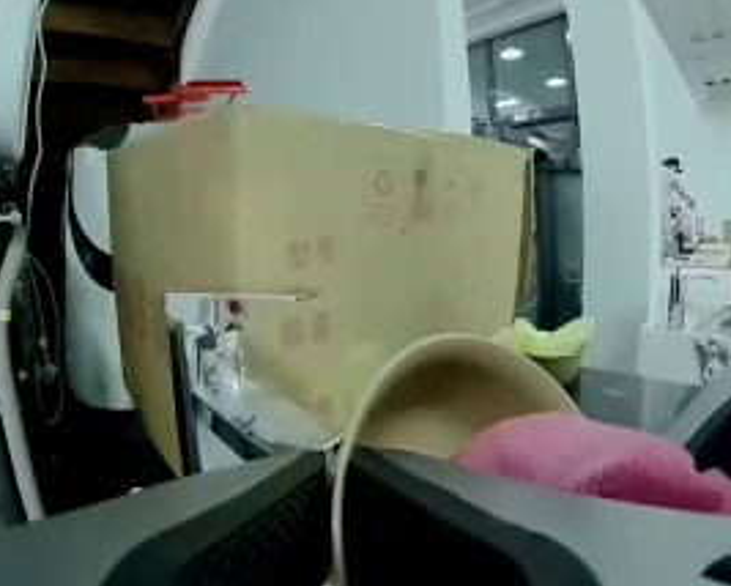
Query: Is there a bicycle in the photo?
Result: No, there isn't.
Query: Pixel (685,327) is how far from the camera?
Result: 93.8 cm
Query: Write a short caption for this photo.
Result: Gripper holding a bowl near a cardboard box
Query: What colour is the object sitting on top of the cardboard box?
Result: The object on top of the box is red.
